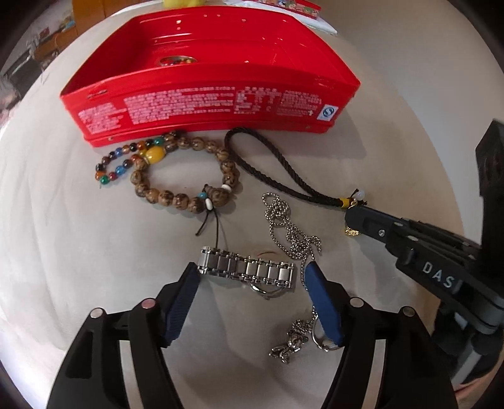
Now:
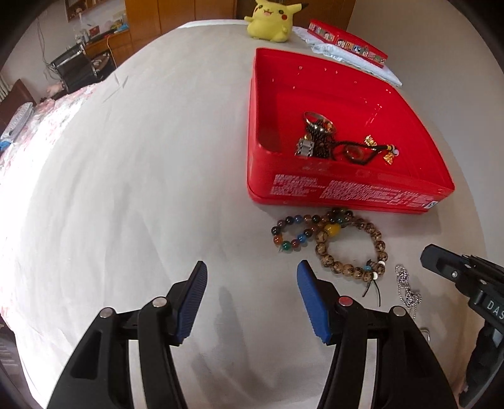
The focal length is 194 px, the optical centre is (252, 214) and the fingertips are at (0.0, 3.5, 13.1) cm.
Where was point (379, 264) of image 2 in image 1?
[217, 188]
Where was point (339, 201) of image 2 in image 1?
[160, 122]
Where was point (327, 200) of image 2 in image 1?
[147, 125]
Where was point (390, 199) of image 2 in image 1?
[232, 104]
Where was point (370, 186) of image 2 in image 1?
[176, 90]
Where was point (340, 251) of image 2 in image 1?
[167, 178]
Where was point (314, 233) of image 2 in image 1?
[134, 162]
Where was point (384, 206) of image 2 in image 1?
[236, 119]
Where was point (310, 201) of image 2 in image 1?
[131, 131]
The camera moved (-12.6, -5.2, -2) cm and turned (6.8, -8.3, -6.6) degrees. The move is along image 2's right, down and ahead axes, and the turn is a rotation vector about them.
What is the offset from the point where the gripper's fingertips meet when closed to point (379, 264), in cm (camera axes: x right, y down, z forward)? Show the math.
Match in image 1: (217, 188)
Lens distortion: too large to triangulate
Depth ≈ 15.3 cm
Right of the camera ≈ 12.3 cm
Down from the camera ≈ 4.8 cm
Offset = (right, down, depth) − fingertips = (12.3, 4.8, 15.3) − (0.0, 3.5, 13.1) = (12.3, 1.3, 2.2) cm
Is that point where the fingertips would close? no
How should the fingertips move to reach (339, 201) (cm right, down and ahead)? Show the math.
Match in image 1: (160, 122)
Lens distortion: too large to triangulate
Depth ≈ 16.5 cm
Right of the camera ≈ 8.0 cm
Down from the camera ≈ -1.2 cm
Offset = (right, down, depth) − fingertips = (8.0, -1.2, 16.5) − (0.0, 3.5, 13.1) = (8.0, -4.7, 3.4) cm
Is that point where the fingertips would close? no
